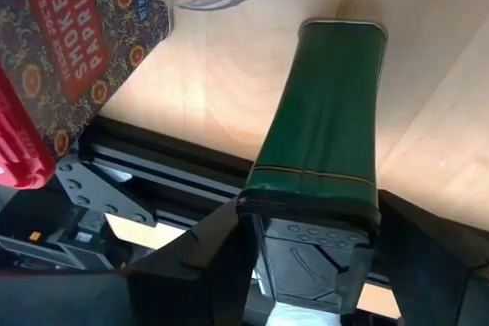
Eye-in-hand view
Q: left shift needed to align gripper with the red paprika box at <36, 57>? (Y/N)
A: Y
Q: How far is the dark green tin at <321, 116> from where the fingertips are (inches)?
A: 1.4 in
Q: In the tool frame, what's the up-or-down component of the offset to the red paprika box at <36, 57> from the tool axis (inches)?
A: up: 2.0 in
